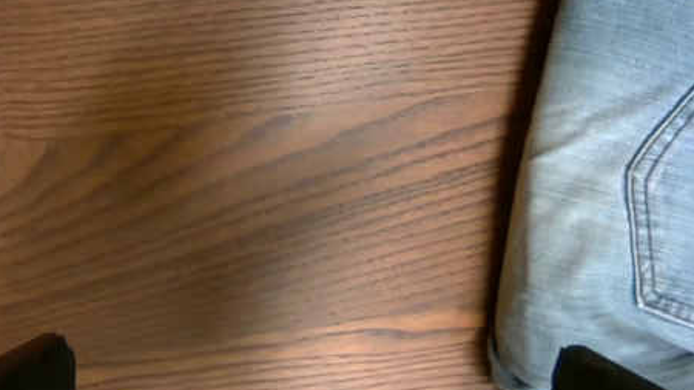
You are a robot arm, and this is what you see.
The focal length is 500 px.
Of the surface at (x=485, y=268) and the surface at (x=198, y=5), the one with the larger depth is the surface at (x=485, y=268).
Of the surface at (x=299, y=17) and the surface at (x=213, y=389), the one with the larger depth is the surface at (x=213, y=389).
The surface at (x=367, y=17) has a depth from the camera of 249 millimetres.
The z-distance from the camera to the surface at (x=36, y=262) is 251 millimetres.
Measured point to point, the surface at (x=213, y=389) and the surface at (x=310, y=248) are 99 millimetres apart.
